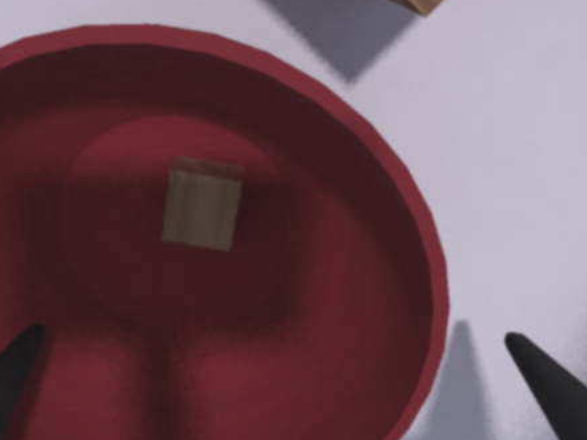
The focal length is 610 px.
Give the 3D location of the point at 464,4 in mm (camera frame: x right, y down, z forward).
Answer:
(39, -49, 141)

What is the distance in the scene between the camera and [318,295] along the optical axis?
157 mm

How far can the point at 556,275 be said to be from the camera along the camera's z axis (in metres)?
0.172

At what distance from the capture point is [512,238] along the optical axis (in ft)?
0.548

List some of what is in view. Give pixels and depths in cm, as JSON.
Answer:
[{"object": "block", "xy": [202, 203], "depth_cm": 14.2}, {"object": "bowl", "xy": [131, 312], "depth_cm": 16.6}]

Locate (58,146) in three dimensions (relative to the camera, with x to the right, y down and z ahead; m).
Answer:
(-0.056, -0.017, 0.140)

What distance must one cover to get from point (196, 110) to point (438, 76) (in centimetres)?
5.8

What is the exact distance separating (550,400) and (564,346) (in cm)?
5.9

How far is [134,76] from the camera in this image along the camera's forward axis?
0.417 ft

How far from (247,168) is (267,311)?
0.132 feet

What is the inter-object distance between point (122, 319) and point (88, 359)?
0.013 m

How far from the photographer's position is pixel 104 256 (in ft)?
0.523

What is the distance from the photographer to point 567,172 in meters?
0.160

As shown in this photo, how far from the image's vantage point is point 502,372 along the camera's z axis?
0.186m

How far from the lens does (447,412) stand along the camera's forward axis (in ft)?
0.628
